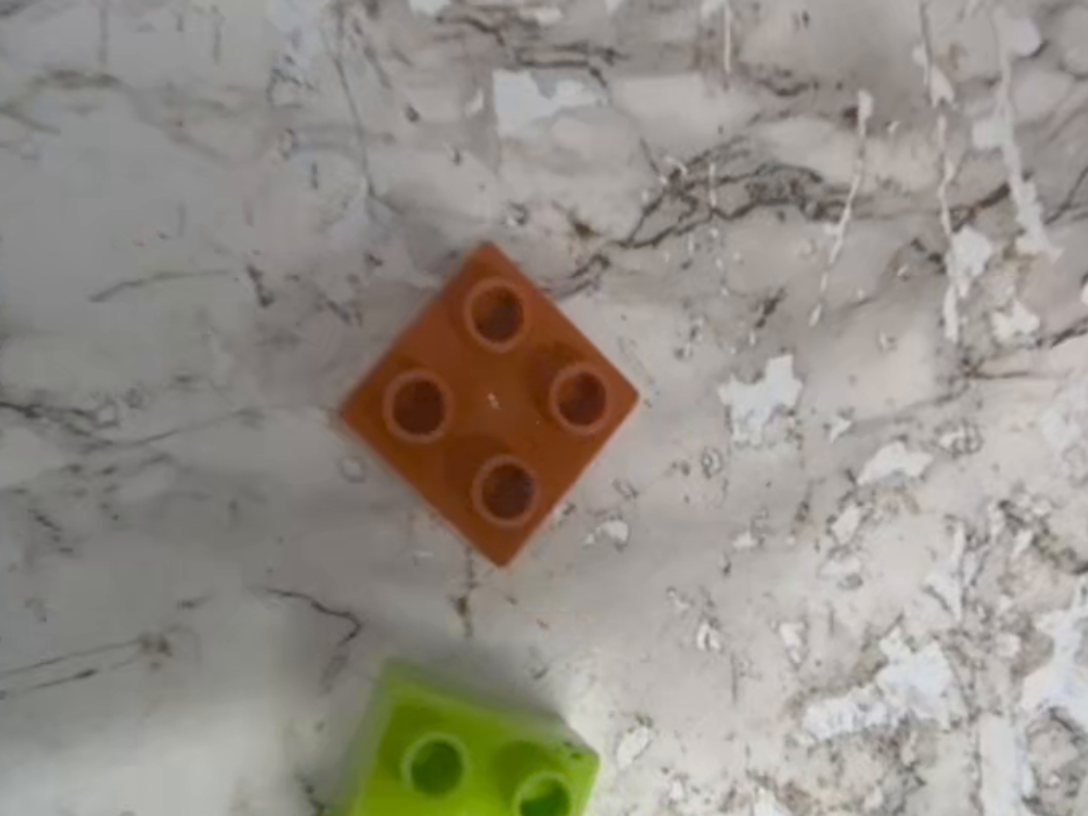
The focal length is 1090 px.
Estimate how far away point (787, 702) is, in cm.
18.3
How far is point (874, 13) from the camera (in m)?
0.19
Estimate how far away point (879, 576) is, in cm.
18.8
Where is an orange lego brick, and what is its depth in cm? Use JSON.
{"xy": [495, 402], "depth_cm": 14.9}
